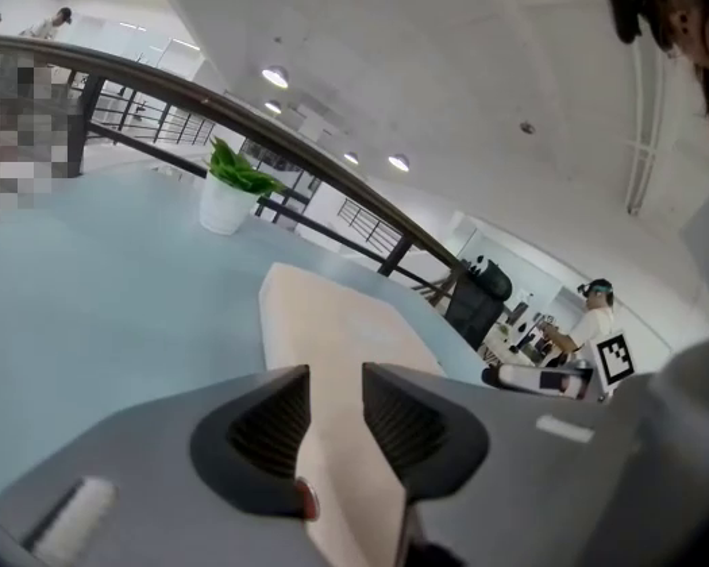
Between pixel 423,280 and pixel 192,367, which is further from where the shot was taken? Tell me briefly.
Pixel 423,280 is the more distant one.
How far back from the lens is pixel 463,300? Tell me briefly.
Estimated at 4.1 feet.
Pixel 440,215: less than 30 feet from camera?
yes
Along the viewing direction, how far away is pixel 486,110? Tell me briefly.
Close to 7.0 feet.
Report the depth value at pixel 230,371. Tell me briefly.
Its depth is about 0.5 feet.
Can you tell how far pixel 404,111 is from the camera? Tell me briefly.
Roughly 10.0 feet.
